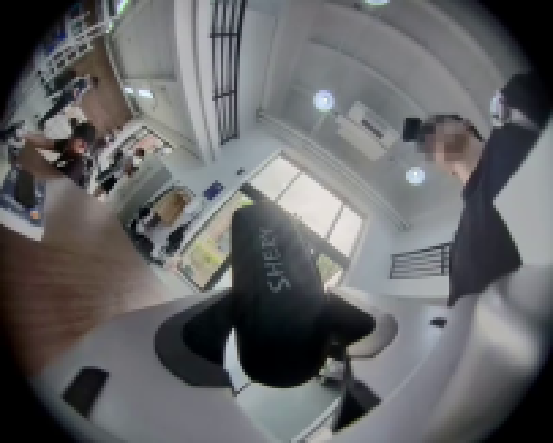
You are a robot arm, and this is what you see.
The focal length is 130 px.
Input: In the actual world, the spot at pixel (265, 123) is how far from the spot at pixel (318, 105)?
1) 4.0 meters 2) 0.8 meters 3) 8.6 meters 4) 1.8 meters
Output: 4
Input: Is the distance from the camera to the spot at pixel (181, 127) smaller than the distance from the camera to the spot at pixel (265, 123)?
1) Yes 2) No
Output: 1
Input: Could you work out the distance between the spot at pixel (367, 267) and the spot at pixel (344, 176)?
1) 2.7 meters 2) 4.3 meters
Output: 1
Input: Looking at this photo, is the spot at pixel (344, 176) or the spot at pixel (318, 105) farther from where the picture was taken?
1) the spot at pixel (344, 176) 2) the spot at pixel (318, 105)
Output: 1
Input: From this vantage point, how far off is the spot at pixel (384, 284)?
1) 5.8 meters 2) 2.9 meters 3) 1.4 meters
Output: 2
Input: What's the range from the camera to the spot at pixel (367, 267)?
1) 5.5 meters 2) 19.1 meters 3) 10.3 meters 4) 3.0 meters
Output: 4
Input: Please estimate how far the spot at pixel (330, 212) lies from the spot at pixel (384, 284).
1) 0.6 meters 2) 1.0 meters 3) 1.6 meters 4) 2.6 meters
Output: 4
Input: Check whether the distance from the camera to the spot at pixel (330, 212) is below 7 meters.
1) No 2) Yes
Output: 2
